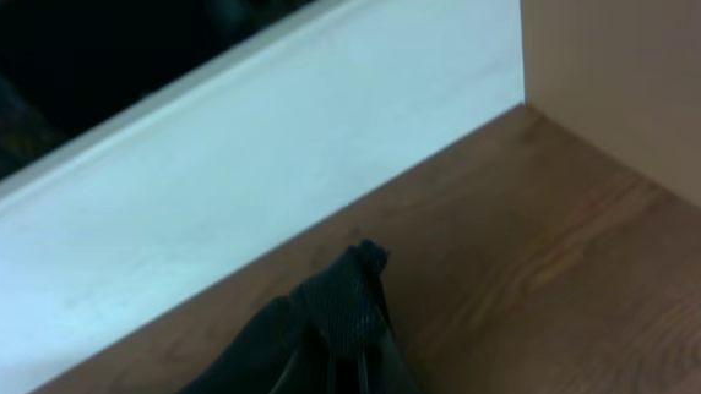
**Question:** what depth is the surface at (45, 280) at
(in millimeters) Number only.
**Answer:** 658

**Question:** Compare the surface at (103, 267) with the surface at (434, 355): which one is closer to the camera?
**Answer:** surface at (434, 355)

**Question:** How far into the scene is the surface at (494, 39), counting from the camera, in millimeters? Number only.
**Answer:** 697

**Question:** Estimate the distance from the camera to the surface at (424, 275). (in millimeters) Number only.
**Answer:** 668

